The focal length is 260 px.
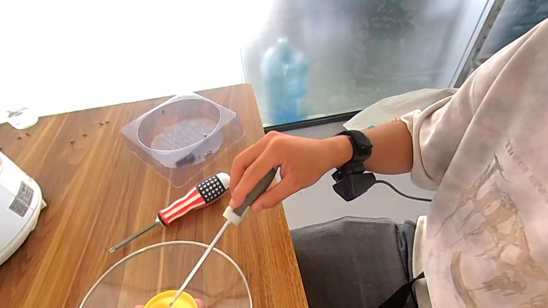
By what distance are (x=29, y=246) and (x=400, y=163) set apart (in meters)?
0.576

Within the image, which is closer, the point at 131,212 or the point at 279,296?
the point at 279,296

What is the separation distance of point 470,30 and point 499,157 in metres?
1.548

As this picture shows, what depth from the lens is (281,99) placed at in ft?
4.697

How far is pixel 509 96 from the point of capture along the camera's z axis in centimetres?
24.5

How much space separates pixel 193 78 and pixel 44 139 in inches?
39.24

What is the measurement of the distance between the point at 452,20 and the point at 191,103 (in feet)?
4.926

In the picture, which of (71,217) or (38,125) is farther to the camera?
(38,125)

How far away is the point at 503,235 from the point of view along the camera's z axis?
25.8 cm

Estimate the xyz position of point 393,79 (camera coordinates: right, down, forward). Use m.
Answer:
(0.706, -0.442, 1.541)

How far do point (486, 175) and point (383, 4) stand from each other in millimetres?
1197

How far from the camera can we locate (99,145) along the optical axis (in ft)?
1.745

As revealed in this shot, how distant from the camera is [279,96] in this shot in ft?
4.696

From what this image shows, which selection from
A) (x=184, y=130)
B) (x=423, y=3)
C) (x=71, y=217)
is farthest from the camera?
(x=423, y=3)

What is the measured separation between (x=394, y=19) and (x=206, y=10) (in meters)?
0.903

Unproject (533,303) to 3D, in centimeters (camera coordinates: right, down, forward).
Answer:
(22.6, 13.1, 22.7)

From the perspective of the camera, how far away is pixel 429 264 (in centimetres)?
38.1

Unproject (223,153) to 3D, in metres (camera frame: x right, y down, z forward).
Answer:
(-0.092, 0.000, 0.478)

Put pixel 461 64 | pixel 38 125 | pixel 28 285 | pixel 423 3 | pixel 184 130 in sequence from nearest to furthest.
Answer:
pixel 28 285 < pixel 184 130 < pixel 38 125 < pixel 423 3 < pixel 461 64

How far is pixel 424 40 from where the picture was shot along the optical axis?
142.4 cm

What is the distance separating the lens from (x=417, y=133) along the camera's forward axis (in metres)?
0.383

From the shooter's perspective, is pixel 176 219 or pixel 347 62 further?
pixel 347 62

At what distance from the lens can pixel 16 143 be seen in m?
0.564
